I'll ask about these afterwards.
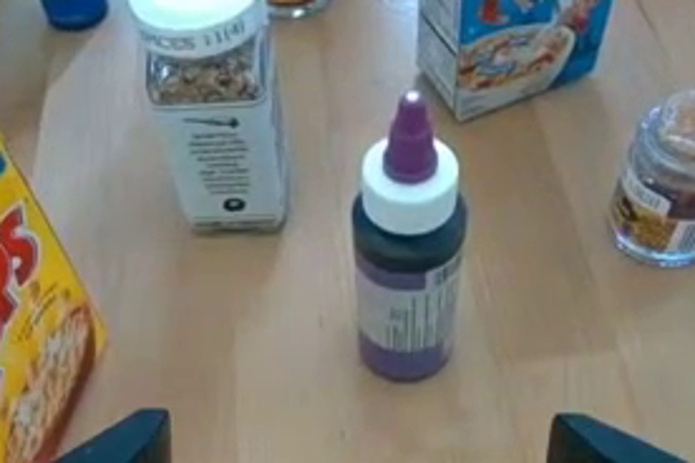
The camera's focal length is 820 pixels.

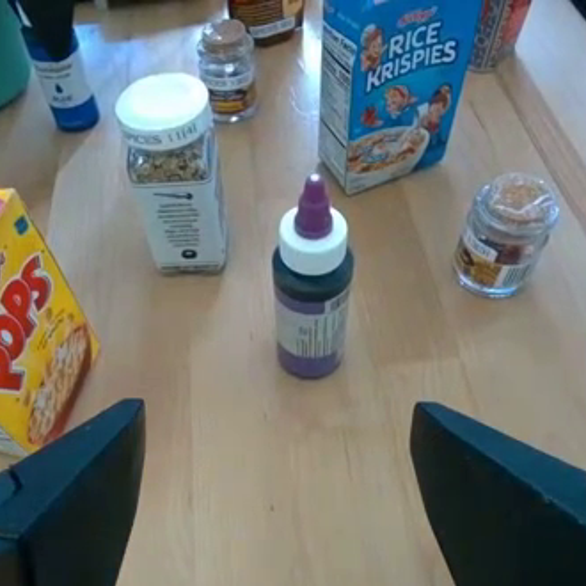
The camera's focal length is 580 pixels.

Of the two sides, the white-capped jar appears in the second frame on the left.
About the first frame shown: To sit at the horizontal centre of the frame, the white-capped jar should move right.
